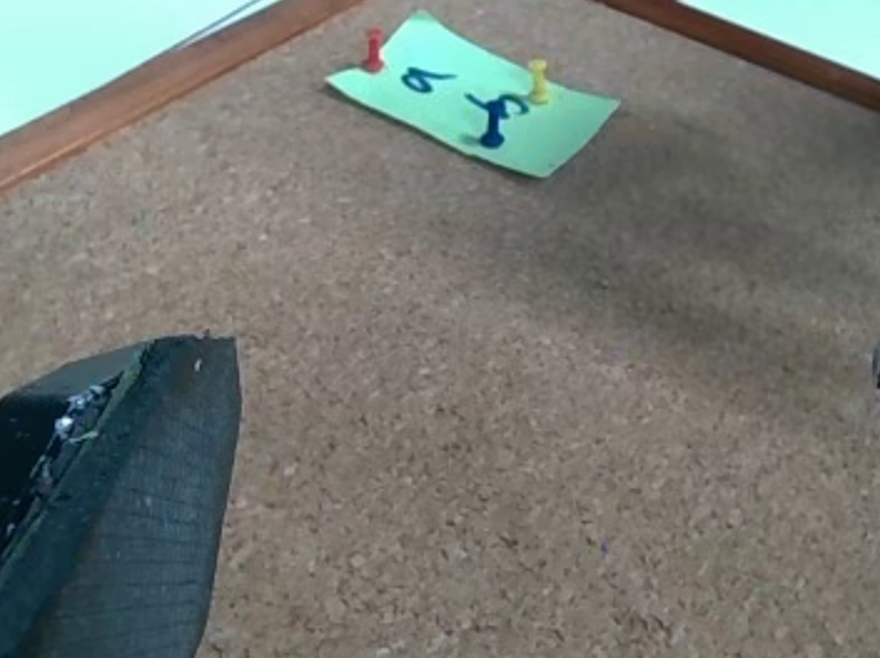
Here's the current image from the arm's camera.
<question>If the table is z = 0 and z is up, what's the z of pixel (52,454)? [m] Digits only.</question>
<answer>0.114</answer>
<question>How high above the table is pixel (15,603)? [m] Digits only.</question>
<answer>0.117</answer>
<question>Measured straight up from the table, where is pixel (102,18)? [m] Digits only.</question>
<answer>0.000</answer>
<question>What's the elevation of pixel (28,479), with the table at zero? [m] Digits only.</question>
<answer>0.115</answer>
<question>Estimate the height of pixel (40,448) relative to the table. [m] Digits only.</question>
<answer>0.114</answer>
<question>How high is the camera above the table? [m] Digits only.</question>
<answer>0.172</answer>
